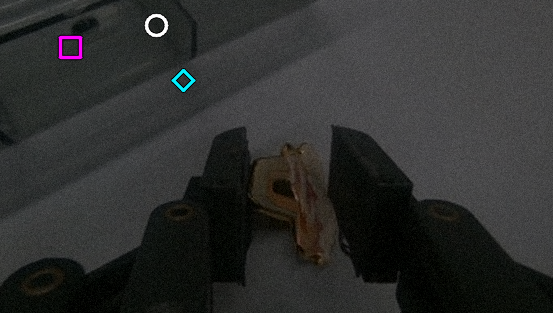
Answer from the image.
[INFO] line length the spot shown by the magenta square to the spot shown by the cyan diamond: 4.7 cm.
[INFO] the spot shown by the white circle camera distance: 9.0 cm.
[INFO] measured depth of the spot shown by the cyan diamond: 12.3 cm.
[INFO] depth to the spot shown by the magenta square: 7.8 cm.
